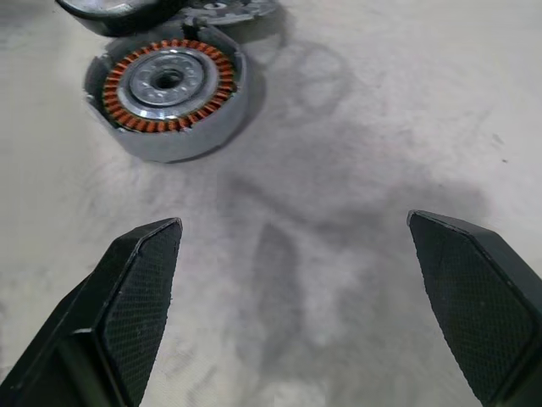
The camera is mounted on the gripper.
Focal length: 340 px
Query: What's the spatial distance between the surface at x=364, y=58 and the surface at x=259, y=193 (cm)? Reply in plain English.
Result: Somewhere around 12.7 cm.
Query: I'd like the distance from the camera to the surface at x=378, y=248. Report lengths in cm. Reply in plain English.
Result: That's 16.7 cm.
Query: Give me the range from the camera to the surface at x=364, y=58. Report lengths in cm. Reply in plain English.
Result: Roughly 23.0 cm from the viewpoint.
